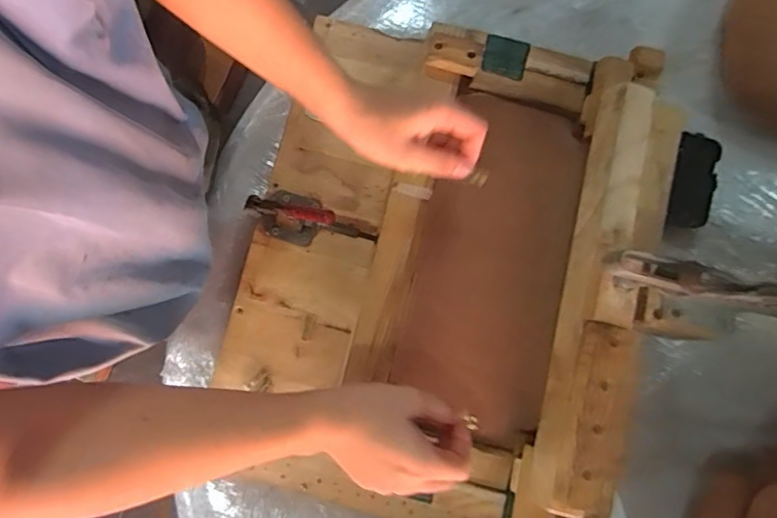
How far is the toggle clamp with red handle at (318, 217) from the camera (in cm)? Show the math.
Edge pixels: (245, 204), (377, 239)
True span ≈ 14.8 cm
Span in the image = √((377 − 245)² + (239 − 204)²) = 137 px
Focal length ≈ 540 px
Distance from the camera = focal length × true span / span in the image = 540 × 14.8 / 137 = 58.3 cm
